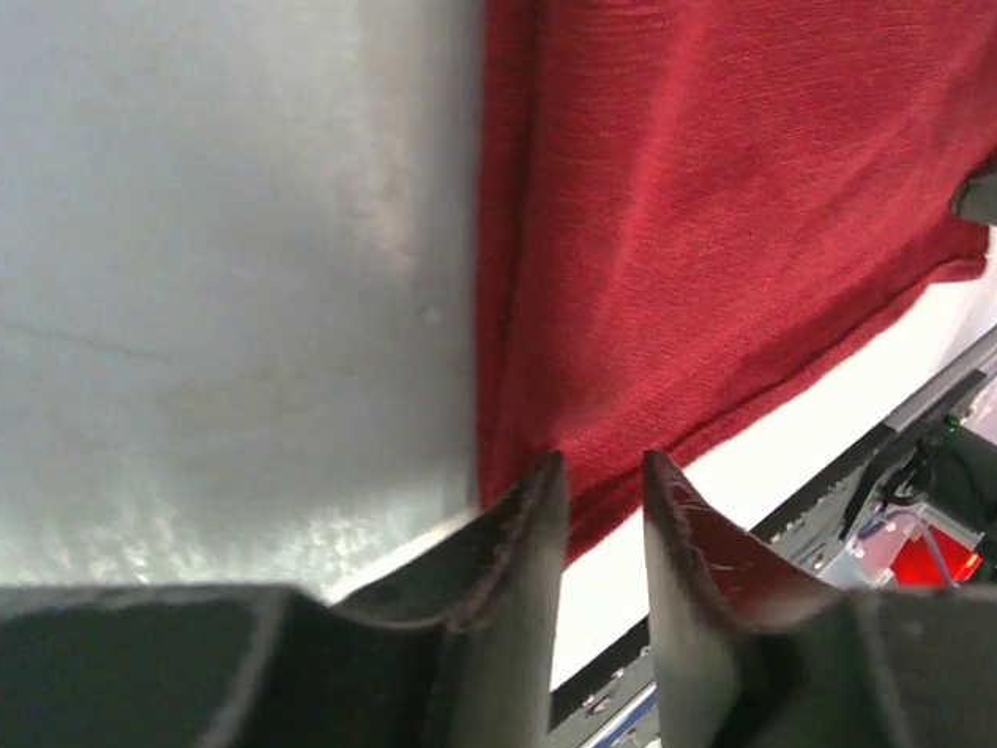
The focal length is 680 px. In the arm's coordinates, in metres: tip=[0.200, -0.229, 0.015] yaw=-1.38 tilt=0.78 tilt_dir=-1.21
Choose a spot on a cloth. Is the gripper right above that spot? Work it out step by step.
Cloth: at (734, 142)
Where the gripper would land: (578, 450)
Offset right in the image ≈ 0.044 m
Offset up in the image ≈ 0.058 m
Image right, in the arm's axes = (cos(yaw), sin(yaw)) = (cos(-1.38), sin(-1.38)) = (0.190, -0.982)
Image up, in the arm's axes = (-sin(yaw), cos(yaw)) = (0.982, 0.190)
Move = offset right * image right + offset up * image up = 0.044 * (0.190, -0.982) + 0.058 * (0.982, 0.190) = (0.065, -0.032) m
Target = tip + move = (0.200, -0.229) + (0.065, -0.032) = (0.265, -0.261) m
Distance to move = sqrt(0.065^2 + (-0.032)^2) = 0.072 m
Lined up (within 0.02 m)? 0.072 >= 0.02, so no
